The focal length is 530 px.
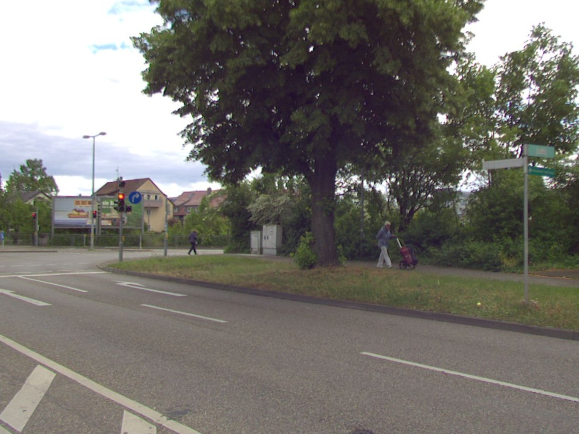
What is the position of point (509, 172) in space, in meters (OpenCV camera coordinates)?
(7.44, -1.47, 17.59)

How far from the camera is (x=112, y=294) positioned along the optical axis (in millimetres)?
11446

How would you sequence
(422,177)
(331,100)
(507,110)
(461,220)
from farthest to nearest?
(422,177)
(507,110)
(461,220)
(331,100)

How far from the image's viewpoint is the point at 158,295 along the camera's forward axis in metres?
11.7

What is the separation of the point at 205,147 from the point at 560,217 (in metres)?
12.8

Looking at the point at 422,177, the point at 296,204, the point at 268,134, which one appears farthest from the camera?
the point at 296,204

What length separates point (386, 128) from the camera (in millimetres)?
13495

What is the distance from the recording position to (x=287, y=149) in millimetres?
14941

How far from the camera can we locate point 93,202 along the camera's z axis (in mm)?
39032

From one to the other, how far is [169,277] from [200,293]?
4552 millimetres

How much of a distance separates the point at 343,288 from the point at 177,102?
805cm

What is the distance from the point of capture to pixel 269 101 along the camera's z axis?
1450cm

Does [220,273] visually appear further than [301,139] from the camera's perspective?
Yes

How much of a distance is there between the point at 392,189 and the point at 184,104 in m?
9.97

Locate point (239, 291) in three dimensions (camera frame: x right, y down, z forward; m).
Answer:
(-1.19, 1.71, 12.61)

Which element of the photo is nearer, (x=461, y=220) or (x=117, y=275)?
(x=117, y=275)

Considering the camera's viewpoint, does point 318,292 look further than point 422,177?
No

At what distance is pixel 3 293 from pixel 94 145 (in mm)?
30036

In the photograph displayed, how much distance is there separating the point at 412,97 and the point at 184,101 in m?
8.33

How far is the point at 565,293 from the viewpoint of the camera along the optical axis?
31.0ft

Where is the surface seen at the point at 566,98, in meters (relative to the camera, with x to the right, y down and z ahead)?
(10.32, -4.31, 19.35)

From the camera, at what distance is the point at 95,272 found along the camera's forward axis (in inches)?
687

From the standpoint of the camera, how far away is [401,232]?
65.0 ft
